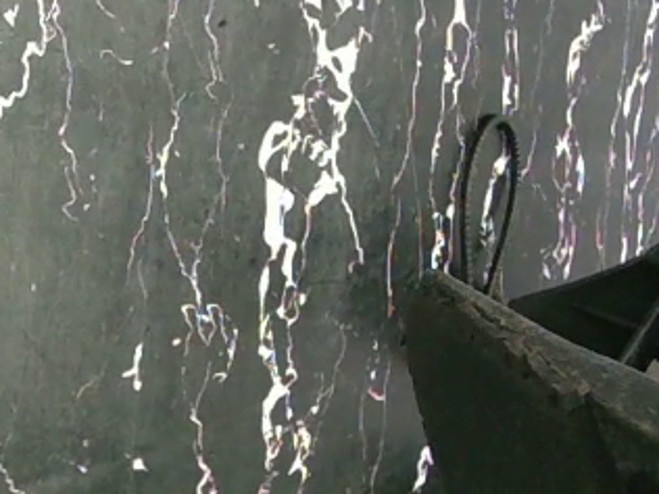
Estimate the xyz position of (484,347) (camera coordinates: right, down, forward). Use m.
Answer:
(0.018, 0.012, 0.116)

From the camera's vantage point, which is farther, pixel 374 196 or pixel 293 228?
pixel 374 196

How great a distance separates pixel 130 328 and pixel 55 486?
0.05 m

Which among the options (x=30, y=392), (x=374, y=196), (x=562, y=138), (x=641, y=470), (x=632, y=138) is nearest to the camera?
(x=641, y=470)

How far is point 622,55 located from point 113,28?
17.97 inches

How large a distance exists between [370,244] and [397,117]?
5.7 centimetres

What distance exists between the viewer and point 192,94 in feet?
0.98

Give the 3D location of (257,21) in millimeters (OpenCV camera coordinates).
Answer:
(-26, -81, 319)

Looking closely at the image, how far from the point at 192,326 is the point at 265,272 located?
4.2 cm

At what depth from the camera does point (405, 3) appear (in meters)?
0.40

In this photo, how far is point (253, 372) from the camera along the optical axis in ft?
1.15

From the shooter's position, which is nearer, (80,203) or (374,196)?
(80,203)

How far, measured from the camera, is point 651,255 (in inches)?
19.15

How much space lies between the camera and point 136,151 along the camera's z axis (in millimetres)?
280

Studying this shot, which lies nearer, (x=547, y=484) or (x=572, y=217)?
(x=547, y=484)

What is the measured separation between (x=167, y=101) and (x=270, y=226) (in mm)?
74

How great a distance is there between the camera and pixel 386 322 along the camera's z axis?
1.403 feet

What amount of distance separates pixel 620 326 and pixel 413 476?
127 millimetres

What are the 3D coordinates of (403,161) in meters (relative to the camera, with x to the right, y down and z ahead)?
(0.032, -0.039, 0.417)

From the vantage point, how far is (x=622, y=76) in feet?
2.08

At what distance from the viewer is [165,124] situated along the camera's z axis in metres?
0.29

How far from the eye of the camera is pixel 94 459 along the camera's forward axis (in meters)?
0.29

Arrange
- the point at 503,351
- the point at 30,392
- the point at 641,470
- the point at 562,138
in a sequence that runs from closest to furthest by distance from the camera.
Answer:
the point at 641,470 < the point at 503,351 < the point at 30,392 < the point at 562,138
